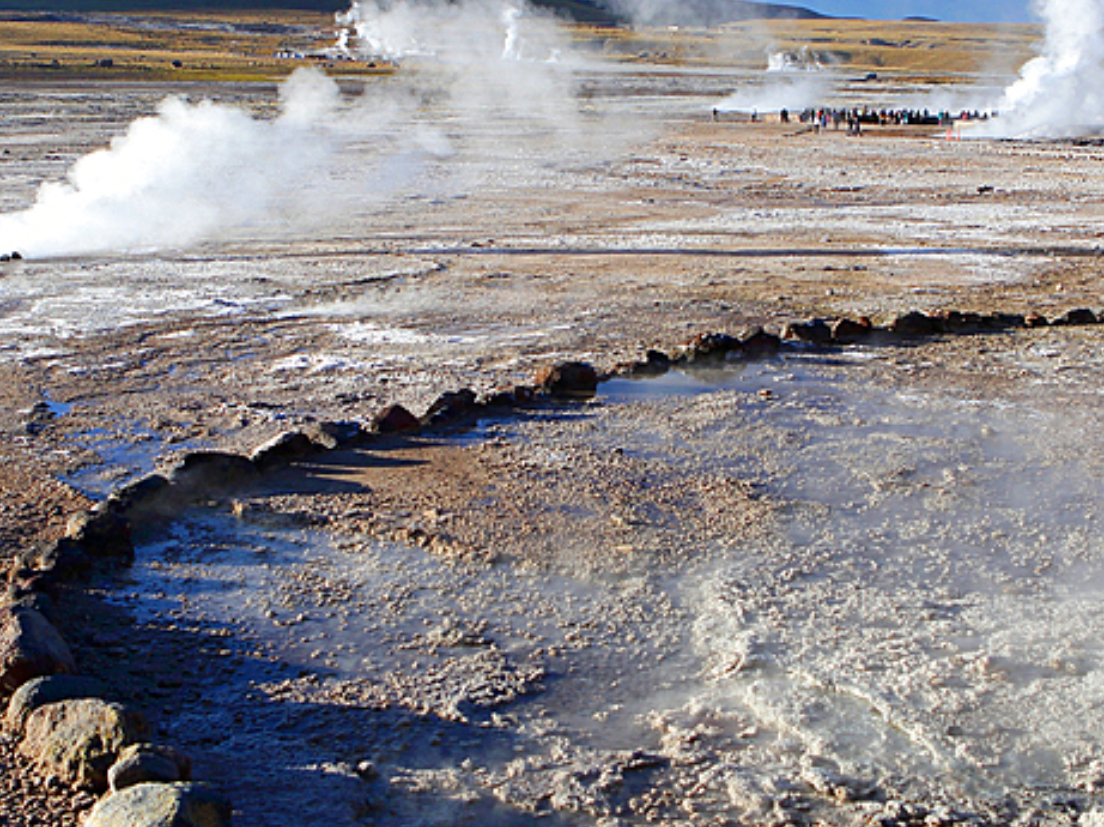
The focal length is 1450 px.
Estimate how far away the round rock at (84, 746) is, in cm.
416.8
